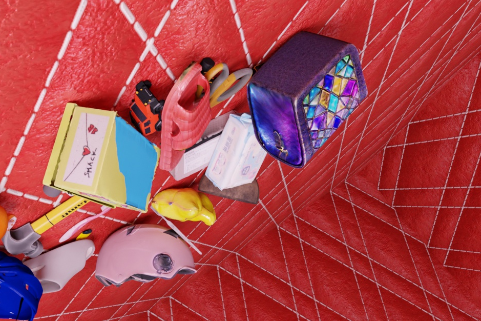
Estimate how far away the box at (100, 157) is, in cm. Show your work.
Edge pixels: (54, 141), (155, 171)
True size across the line of sight ≈ 16.0 cm
Size in the image = √((155 - 54)² + (171 - 141)²) = 105 px
Focal length ≈ 470 px
Depth = focal length · true size / size in the image = 470 · 16.0 / 105 = 71.6 cm
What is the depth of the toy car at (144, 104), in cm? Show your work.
Edge pixels: (150, 81), (143, 135)
True size across the line of sight ≈ 8.5 cm
Size in the image = √((150 - 143)² + (135 - 81)²) = 54 px
Depth = focal length · true size / size in the image = 470 · 8.5 / 54 = 74.0 cm
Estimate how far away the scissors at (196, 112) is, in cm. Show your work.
Edge pixels: (227, 65), (162, 141)
True size across the line of sight ≈ 17.6 cm
Size in the image = √((227 - 162)² + (141 - 65)²) = 100 px
Depth = focal length · true size / size in the image = 470 · 17.6 / 100 = 82.7 cm
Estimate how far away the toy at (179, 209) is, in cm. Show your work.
Edge pixels: (151, 203), (215, 212)
True size across the line of sight ≈ 16.7 cm
Size in the image = √((215 - 151)² + (212 - 203)²) = 65 px
Depth = focal length · true size / size in the image = 470 · 16.7 / 65 = 120.8 cm
